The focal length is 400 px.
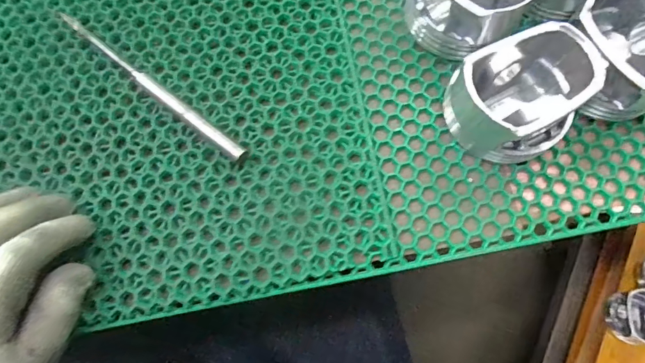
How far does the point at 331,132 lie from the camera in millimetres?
270

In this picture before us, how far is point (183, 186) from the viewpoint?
263 millimetres

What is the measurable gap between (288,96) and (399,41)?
0.090 m

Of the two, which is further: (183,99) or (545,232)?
(183,99)

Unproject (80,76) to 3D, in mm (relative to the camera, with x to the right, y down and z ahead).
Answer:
(-174, -75, 287)

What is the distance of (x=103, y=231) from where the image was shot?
0.253 m

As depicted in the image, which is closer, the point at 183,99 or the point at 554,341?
the point at 183,99

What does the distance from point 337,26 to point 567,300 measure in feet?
2.184

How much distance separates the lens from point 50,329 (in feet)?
0.728

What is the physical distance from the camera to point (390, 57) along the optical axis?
0.287 metres

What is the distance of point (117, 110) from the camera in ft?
0.917

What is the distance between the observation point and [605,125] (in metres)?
0.270

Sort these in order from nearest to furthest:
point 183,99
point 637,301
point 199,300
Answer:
1. point 199,300
2. point 183,99
3. point 637,301

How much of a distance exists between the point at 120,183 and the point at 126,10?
0.134 meters

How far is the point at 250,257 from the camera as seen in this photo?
250 millimetres

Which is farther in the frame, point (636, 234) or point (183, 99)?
point (636, 234)

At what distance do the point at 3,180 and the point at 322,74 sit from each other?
0.228 metres

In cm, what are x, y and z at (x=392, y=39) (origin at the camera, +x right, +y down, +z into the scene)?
(5.0, -10.2, 29.1)

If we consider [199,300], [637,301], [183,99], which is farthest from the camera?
[637,301]

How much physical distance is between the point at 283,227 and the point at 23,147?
0.188 m

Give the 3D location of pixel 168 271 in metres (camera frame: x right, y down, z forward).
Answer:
(-0.095, 0.055, 0.248)

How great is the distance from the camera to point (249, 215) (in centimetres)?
25.7

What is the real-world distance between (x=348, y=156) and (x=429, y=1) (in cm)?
11.7
